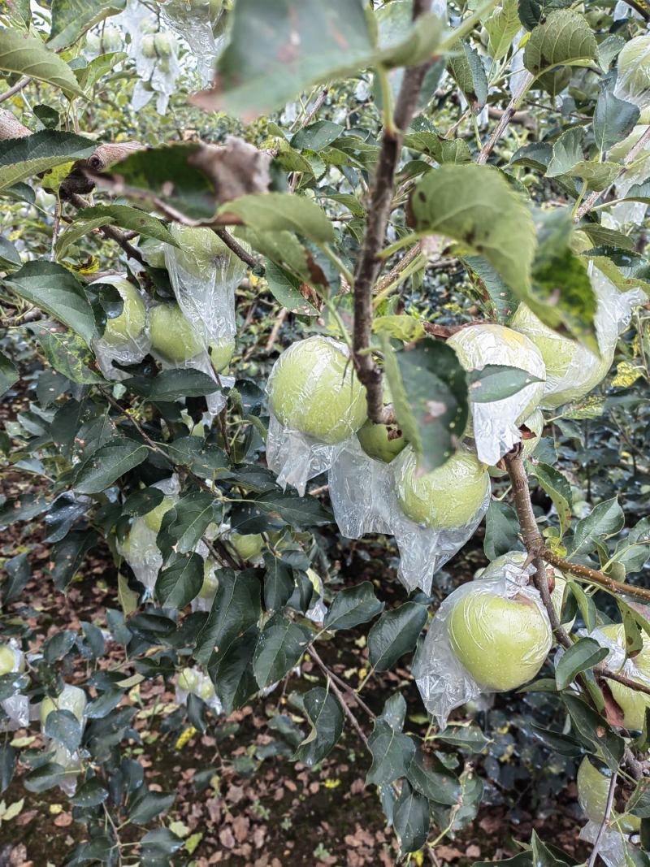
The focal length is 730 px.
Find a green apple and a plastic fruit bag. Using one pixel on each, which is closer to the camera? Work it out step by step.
Green apple: pixel (317, 391), depth ≈ 56.7 cm
Plastic fruit bag: pixel (482, 643), depth ≈ 65.8 cm
Compare the depths: 56.7 < 65.8
Closer to the camera: green apple
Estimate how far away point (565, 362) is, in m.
0.625
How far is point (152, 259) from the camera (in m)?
0.759
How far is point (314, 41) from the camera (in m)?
0.278
